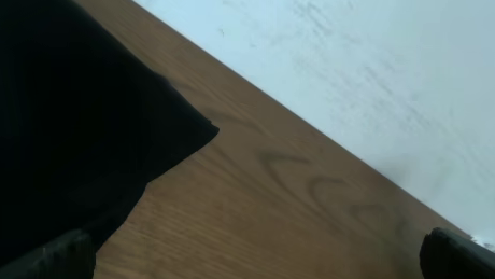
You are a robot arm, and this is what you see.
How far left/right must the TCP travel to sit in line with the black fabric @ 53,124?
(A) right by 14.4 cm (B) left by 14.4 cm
B
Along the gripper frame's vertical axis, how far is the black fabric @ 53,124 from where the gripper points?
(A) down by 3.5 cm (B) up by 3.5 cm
A
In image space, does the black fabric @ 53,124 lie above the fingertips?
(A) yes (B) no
A
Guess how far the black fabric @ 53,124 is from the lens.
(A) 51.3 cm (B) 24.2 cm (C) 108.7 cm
B
